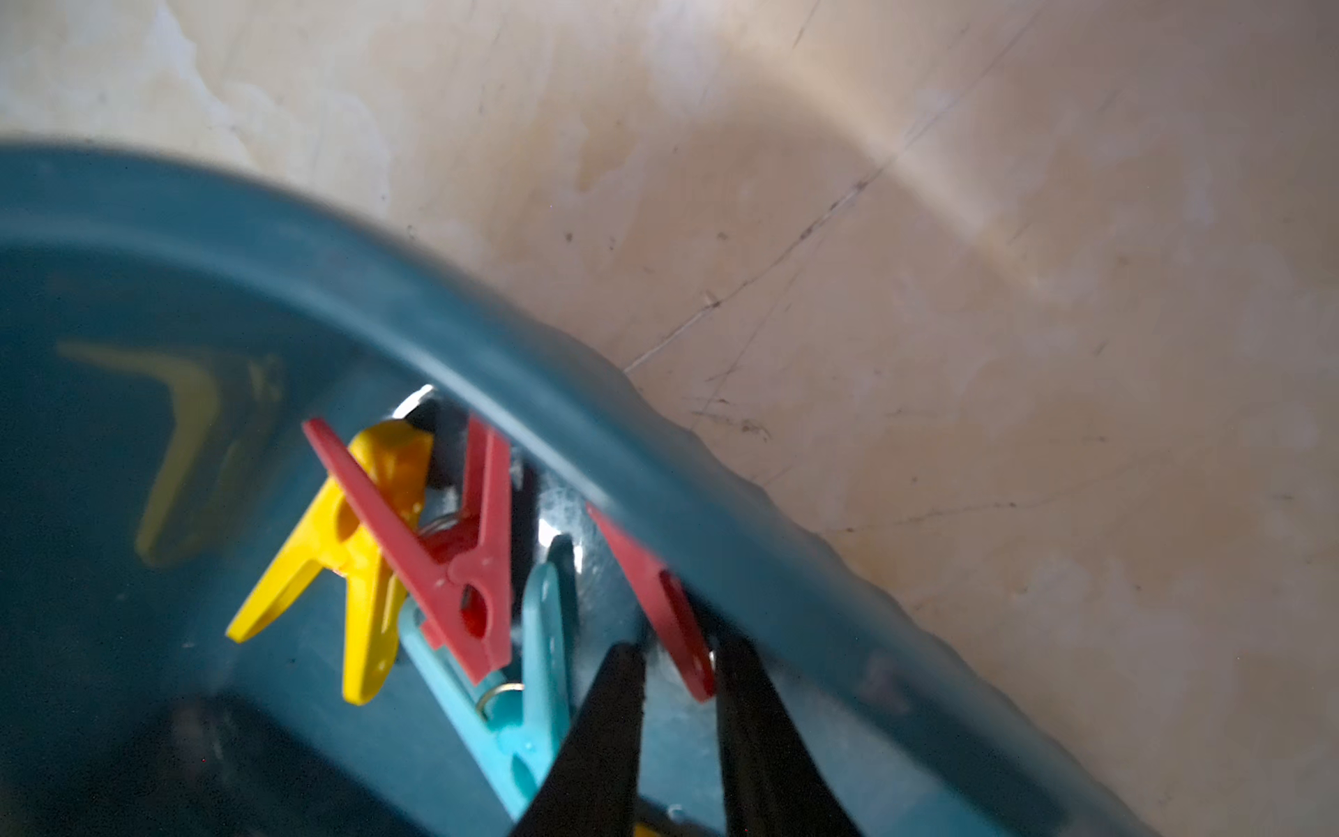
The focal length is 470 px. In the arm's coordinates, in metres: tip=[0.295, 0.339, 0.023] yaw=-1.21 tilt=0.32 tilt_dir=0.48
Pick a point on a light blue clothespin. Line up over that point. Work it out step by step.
Light blue clothespin: pixel (540, 653)
Spot straight below the gripper: (674, 680)
Offset right in the image ≈ -0.027 m
Offset up in the image ≈ 0.005 m
Image right, in the arm's axes = (cos(yaw), sin(yaw)) = (cos(-1.21), sin(-1.21)) = (0.353, -0.936)
Image up, in the arm's axes = (-sin(yaw), cos(yaw)) = (0.936, 0.353)
Move = offset right · image right + offset up · image up = -0.027 · (0.353, -0.936) + 0.005 · (0.936, 0.353) = (-0.005, 0.027) m
Goal = tip + move = (0.295, 0.339) + (-0.005, 0.027) = (0.290, 0.366) m
Length of the move = √((-0.005)² + 0.027²) = 0.027 m
Lined up already (within 0.02 m)? 0.027 ≥ 0.02, so no
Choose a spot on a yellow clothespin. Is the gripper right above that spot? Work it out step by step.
Yellow clothespin: pixel (362, 550)
Spot straight below the gripper: (674, 680)
Offset right in the image ≈ -0.059 m
Offset up in the image ≈ 0.027 m
Image right, in the arm's axes = (cos(yaw), sin(yaw)) = (cos(-1.21), sin(-1.21)) = (0.353, -0.936)
Image up, in the arm's axes = (-sin(yaw), cos(yaw)) = (0.936, 0.353)
Move = offset right · image right + offset up · image up = -0.059 · (0.353, -0.936) + 0.027 · (0.936, 0.353) = (0.004, 0.065) m
Goal = tip + move = (0.295, 0.339) + (0.004, 0.065) = (0.299, 0.404) m
Length of the move = √(0.004² + 0.065²) = 0.065 m
Lined up (within 0.02 m)? 0.065 ≥ 0.02, so no
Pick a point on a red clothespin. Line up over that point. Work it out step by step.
Red clothespin: pixel (671, 616)
Spot straight below the gripper: (674, 680)
Offset right in the image ≈ 0.000 m
Offset up in the image ≈ 0.016 m
Image right, in the arm's axes = (cos(yaw), sin(yaw)) = (cos(-1.21), sin(-1.21)) = (0.353, -0.936)
Image up, in the arm's axes = (-sin(yaw), cos(yaw)) = (0.936, 0.353)
Move = offset right · image right + offset up · image up = 0.000 · (0.353, -0.936) + 0.016 · (0.936, 0.353) = (0.015, 0.006) m
Goal = tip + move = (0.295, 0.339) + (0.015, 0.006) = (0.310, 0.345) m
Length of the move = √(0.015² + 0.006²) = 0.016 m
Lined up already (within 0.02 m)? 0.016 < 0.02, so yes
